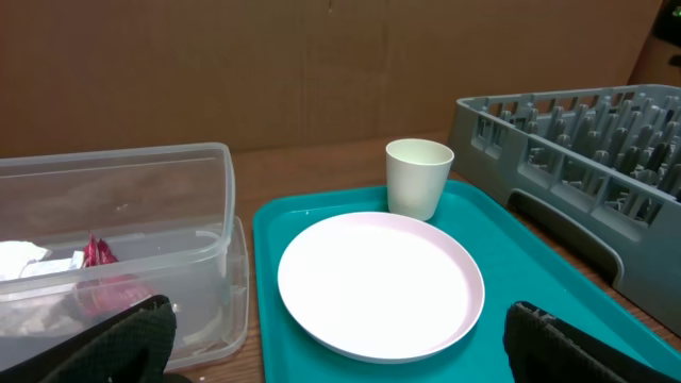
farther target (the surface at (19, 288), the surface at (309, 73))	the surface at (309, 73)
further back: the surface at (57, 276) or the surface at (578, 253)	the surface at (578, 253)
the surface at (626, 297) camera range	33 cm
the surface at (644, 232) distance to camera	32 cm
